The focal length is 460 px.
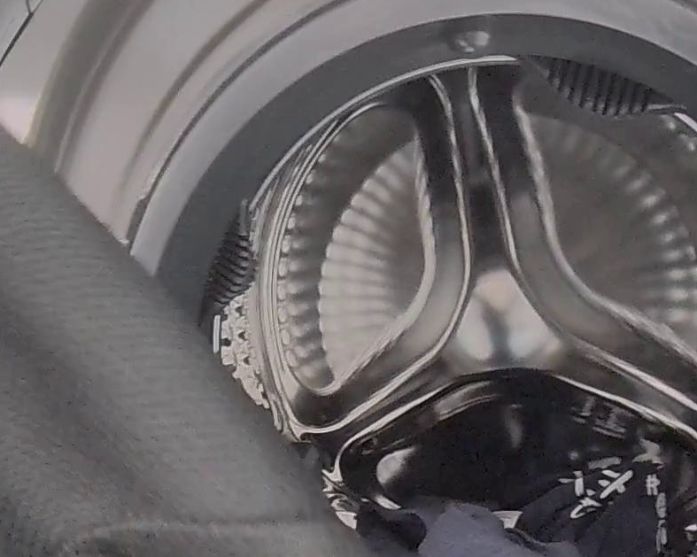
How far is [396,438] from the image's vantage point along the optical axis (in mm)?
475

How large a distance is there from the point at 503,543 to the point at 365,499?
0.752ft

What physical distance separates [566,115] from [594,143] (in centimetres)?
3.3

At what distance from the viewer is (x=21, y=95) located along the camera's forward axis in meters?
0.190

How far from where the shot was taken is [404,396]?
1.479 feet

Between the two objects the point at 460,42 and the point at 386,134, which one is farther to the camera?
the point at 386,134

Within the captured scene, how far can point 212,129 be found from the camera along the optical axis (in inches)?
6.34

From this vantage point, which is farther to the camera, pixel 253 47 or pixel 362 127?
pixel 362 127

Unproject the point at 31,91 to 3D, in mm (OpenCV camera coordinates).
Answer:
(-139, -98, 188)

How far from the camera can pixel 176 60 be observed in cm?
17.3

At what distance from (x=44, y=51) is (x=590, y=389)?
1.497 feet

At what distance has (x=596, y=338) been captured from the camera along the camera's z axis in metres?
0.387

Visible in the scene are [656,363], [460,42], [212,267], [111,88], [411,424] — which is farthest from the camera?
[411,424]

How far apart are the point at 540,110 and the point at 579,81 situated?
27.5cm

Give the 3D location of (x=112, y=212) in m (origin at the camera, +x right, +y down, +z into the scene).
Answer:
(-0.102, -0.034, 0.193)

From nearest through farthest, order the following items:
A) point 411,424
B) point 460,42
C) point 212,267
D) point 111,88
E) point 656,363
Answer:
point 460,42 → point 111,88 → point 212,267 → point 656,363 → point 411,424

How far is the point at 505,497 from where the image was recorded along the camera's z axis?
43.5 centimetres

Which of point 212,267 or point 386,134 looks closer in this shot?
point 212,267

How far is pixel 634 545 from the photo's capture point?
32.9 cm

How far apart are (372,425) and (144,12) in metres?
0.412

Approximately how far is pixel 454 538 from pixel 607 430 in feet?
0.745

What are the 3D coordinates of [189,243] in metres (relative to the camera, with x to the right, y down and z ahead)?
(-0.065, -0.016, 0.189)

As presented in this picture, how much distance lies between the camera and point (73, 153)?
0.195 metres
